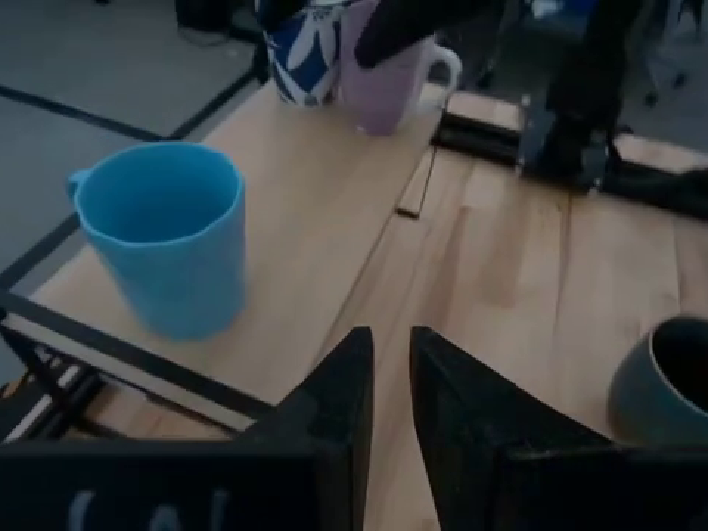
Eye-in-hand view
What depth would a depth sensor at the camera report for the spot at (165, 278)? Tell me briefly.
It's roughly 25.5 centimetres from the lens.
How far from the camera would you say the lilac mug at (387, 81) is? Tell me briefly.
Roughly 42.9 centimetres.
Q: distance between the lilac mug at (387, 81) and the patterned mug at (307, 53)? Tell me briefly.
Somewhere around 8.6 centimetres.
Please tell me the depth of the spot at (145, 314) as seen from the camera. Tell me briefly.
Its depth is about 29.1 centimetres.
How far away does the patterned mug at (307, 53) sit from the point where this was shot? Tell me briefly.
Estimated at 45.4 centimetres.
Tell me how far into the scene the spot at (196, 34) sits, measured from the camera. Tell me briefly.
It's about 282.1 centimetres away.
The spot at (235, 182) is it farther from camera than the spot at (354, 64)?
no
